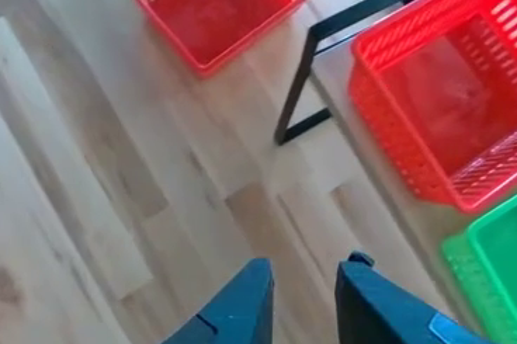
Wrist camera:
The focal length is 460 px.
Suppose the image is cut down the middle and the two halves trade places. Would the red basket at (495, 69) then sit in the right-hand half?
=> no
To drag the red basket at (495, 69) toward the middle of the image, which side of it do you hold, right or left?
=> left
